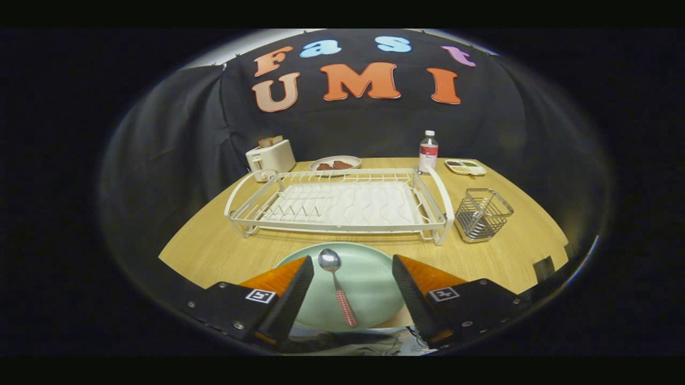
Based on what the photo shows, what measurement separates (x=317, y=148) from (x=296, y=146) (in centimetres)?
11.2

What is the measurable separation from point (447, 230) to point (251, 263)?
0.373 meters

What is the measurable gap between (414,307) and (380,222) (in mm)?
296

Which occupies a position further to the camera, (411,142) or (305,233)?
(411,142)

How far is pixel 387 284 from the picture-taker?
0.723 ft

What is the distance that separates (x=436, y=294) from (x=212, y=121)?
1129mm

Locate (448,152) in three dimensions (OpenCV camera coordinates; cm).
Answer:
(48.8, -25.8, 71.4)

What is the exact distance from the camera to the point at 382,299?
19.9 cm

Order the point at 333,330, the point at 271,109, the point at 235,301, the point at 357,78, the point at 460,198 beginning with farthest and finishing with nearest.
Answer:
the point at 271,109, the point at 357,78, the point at 460,198, the point at 333,330, the point at 235,301

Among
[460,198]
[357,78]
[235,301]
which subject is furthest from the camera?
[357,78]

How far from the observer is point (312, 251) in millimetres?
280

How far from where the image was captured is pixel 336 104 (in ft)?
2.176

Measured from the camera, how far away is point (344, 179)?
56.3 cm

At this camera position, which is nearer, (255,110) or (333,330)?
(333,330)

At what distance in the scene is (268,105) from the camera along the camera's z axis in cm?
69.3

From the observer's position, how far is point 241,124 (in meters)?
0.771

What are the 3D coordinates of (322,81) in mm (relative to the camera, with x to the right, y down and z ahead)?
(-106, -595, 592)

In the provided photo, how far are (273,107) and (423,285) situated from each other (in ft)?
3.074

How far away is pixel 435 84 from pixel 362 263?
814 millimetres

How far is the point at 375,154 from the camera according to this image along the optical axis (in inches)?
31.06

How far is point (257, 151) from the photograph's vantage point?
1.733 ft

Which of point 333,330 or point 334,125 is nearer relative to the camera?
point 333,330

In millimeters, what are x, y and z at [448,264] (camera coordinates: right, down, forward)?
(183, 135, 257)
